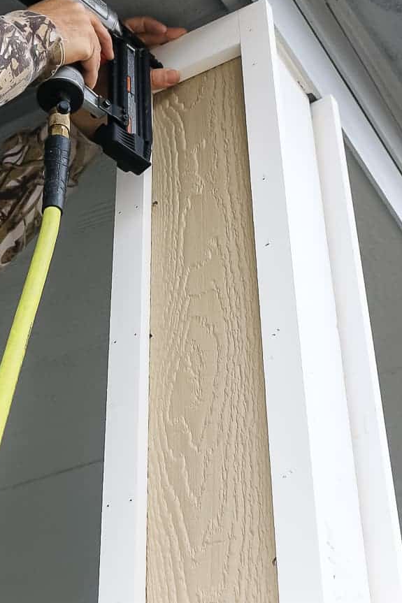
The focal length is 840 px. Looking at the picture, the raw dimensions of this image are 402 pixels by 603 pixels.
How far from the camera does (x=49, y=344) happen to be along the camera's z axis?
7.00 feet

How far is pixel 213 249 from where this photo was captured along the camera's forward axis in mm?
1031

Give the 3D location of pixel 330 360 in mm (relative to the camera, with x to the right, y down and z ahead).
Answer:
(151, 68, 994)

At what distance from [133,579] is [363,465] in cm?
29

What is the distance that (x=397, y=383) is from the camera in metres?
2.17

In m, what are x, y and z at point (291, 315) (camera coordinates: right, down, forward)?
(0.10, 0.01, 0.91)

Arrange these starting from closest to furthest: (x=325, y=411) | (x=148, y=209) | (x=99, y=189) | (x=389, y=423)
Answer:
(x=325, y=411)
(x=148, y=209)
(x=99, y=189)
(x=389, y=423)

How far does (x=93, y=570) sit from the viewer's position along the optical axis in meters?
2.43

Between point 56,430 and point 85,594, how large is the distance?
1.78 feet

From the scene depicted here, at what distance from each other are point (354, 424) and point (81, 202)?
35.8 inches

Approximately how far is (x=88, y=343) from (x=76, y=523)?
63 centimetres

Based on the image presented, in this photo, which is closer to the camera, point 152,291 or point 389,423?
point 152,291

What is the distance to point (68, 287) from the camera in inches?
78.6

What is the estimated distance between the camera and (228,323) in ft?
3.16

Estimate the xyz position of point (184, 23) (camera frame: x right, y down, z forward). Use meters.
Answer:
(-0.02, -0.42, 1.26)

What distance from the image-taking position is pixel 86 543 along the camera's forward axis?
2.43 meters

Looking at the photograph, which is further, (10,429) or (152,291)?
(10,429)

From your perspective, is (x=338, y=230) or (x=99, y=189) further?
(x=99, y=189)

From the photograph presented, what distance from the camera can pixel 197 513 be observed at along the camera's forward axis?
0.87m

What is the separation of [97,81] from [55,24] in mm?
160

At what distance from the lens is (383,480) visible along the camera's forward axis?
3.12 feet

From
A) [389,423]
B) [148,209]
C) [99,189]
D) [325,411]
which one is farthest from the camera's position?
[389,423]

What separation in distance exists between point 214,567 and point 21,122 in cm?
86
